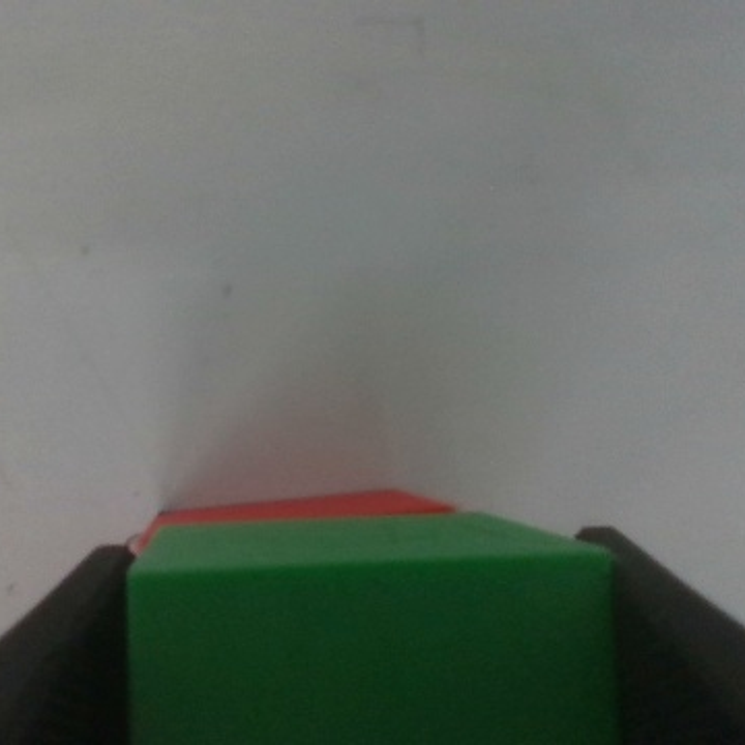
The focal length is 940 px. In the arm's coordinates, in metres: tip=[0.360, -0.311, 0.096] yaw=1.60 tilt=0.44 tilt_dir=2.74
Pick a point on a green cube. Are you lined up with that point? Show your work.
Green cube: at (377, 630)
Going straight down, the gripper lands at: (355, 617)
Gap right in the image ≈ -0.001 m
Gap up in the image ≈ 0.003 m
Image right, in the arm's axes = (cos(yaw), sin(yaw)) = (cos(1.60), sin(1.60)) = (-0.029, 1.000)
Image up, in the arm's axes = (-sin(yaw), cos(yaw)) = (-1.000, -0.029)
Move = gap right × image right + gap up × image up = -0.001 × (-0.029, 1.000) + 0.003 × (-1.000, -0.029) = (-0.003, -0.001) m
Goal = tip + move = (0.360, -0.311) + (-0.003, -0.001) = (0.357, -0.312) m
Length of the move = √((-0.003)² + (-0.001)²) = 0.003 m
Lined up (within 0.02 m)? 0.003 < 0.02, so yes
